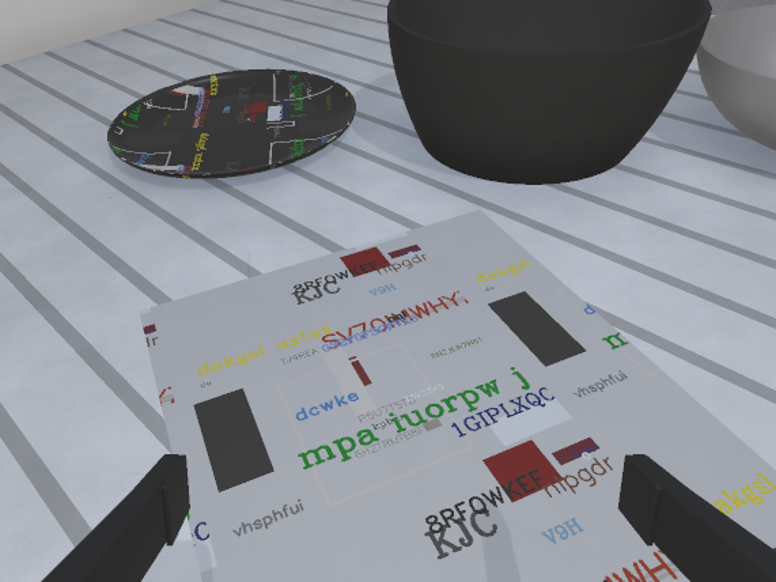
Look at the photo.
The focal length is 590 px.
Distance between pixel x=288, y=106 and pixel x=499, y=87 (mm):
220
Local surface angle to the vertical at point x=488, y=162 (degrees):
23
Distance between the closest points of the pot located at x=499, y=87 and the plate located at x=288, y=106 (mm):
40
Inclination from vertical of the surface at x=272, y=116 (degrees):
90
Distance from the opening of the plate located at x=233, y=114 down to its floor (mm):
12
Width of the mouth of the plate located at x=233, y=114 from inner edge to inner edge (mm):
189
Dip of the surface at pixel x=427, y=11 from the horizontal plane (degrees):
83
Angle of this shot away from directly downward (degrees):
51
